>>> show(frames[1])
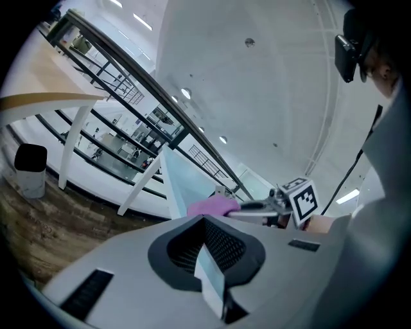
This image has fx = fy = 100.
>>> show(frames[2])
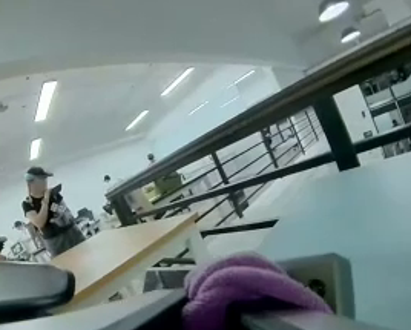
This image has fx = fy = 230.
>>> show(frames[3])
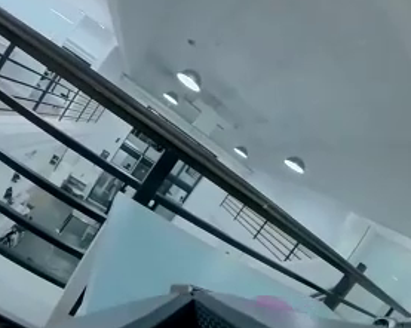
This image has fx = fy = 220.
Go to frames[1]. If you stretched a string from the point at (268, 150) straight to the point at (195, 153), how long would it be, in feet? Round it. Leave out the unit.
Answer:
14
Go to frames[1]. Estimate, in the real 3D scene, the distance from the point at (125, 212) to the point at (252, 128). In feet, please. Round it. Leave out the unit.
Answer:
15
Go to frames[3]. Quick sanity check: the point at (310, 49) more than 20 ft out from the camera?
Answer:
No
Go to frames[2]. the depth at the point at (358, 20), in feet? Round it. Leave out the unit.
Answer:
14
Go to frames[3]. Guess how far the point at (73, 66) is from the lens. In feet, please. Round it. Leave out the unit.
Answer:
2
